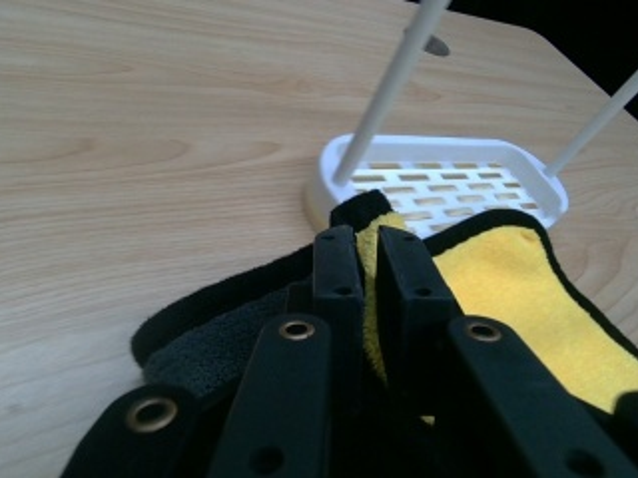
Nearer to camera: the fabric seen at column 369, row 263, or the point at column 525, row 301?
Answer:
I'd say the fabric seen at column 369, row 263.
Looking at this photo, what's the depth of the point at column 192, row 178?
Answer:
About 0.204m from the camera.
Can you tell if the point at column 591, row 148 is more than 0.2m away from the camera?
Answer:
Yes
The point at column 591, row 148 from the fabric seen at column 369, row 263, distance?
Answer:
It comes to 0.381m.
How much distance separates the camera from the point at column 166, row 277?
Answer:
Somewhere near 0.167m.
